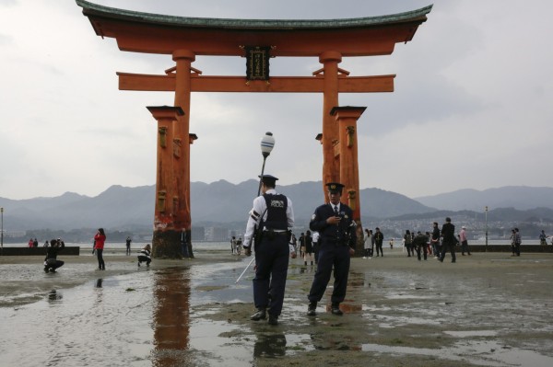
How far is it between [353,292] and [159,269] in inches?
351

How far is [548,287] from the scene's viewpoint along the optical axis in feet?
30.6

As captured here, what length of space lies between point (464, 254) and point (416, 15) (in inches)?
502

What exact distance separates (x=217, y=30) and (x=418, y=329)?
21069mm

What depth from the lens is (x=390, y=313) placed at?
636cm

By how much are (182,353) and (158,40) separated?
72.9ft

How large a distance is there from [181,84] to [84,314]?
19.0 metres

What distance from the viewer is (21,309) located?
22.5 ft

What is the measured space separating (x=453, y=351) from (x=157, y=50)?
2283cm

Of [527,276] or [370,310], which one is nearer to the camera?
[370,310]

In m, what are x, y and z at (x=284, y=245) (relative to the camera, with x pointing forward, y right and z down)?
(6.15, 0.09, 0.73)

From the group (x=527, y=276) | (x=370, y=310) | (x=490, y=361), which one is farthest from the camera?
(x=527, y=276)

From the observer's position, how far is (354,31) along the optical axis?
24.4 m

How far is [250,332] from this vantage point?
5.12 meters

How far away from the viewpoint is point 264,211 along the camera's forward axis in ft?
20.3

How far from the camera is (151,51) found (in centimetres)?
2461

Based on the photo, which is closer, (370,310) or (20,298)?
(370,310)

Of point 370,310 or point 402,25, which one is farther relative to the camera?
point 402,25

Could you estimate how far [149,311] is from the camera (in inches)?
264

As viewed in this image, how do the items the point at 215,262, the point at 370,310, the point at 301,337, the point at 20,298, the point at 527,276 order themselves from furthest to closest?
the point at 215,262 → the point at 527,276 → the point at 20,298 → the point at 370,310 → the point at 301,337

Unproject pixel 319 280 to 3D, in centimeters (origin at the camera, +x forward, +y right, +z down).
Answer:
(649, 53, 122)

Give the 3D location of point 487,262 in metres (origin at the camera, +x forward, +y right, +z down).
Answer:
(18.78, 7.59, 2.86)

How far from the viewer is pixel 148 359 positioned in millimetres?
3965
